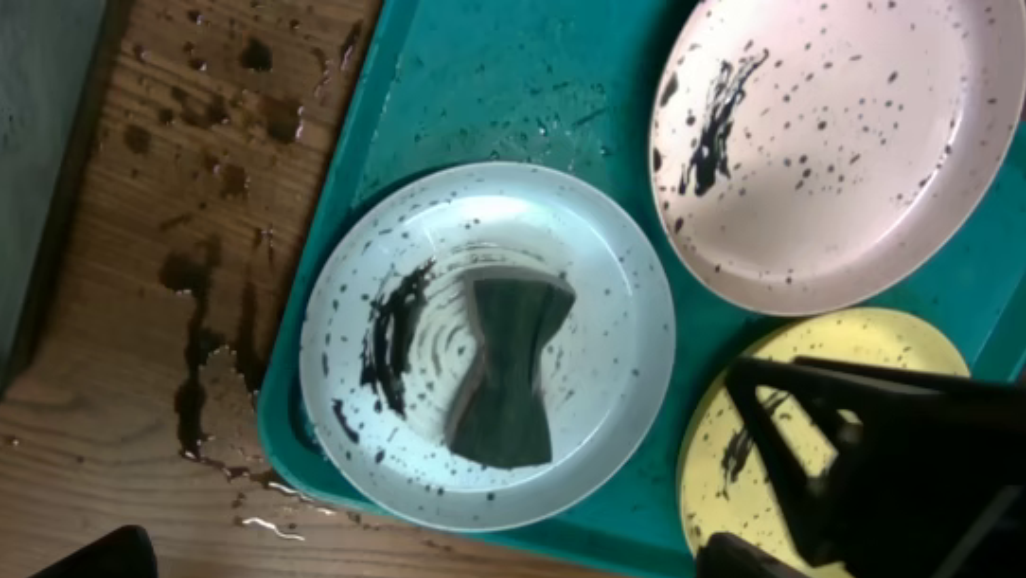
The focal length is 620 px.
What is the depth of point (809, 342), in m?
0.34
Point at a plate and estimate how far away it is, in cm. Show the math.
Location: (489, 215)
Endpoints: (301, 346), (672, 346)
Apparent span = 672 − 301 = 371 px
True span ≈ 18.6 cm
Depth = focal length × true span / apparent span = 620 × 18.6 / 371 = 31.1 cm
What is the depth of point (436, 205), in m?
0.29
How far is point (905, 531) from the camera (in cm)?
17.2
